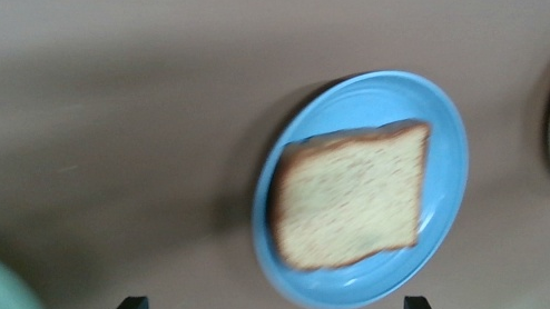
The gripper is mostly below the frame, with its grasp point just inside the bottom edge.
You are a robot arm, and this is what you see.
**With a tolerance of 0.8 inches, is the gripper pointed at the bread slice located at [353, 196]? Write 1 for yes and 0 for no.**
0

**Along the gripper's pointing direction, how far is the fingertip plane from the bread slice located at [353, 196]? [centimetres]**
17.0

